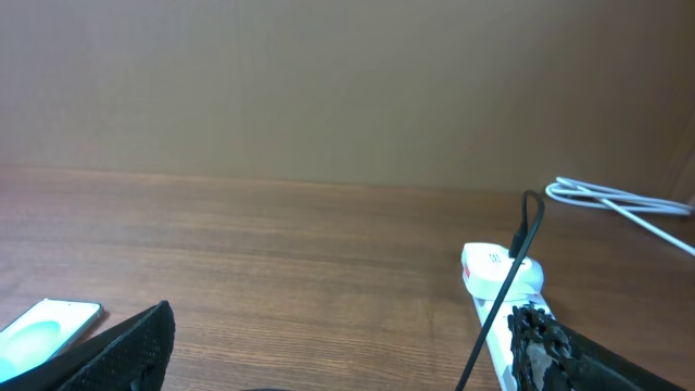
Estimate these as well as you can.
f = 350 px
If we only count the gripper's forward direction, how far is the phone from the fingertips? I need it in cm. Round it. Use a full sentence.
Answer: Projected onto the approach axis, the distance from the fingertips to the phone comes to 17 cm.
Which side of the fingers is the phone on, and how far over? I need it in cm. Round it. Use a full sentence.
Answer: Centering the tool tip on the phone calls for a sideways translation of 27 cm to the left.
